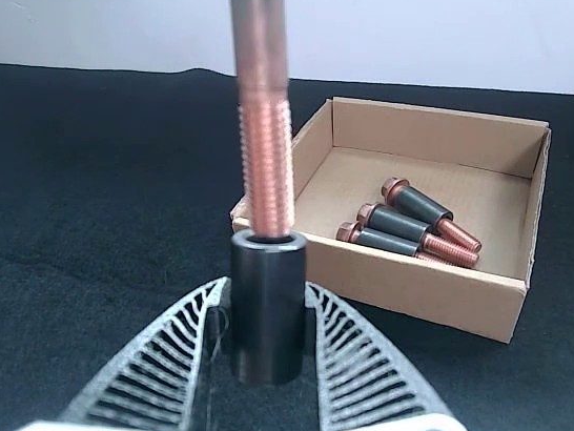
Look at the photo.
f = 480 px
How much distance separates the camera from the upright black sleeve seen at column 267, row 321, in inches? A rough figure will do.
5 in
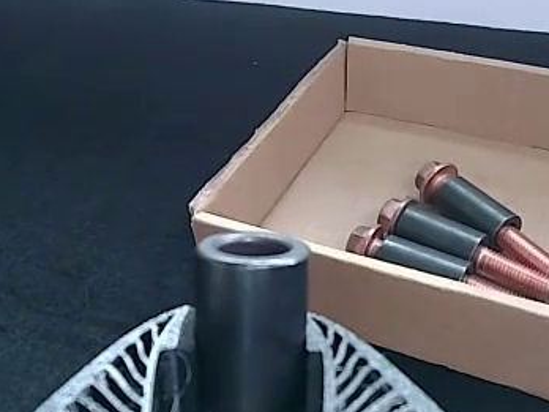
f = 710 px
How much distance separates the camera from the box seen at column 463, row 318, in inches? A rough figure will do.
10 in
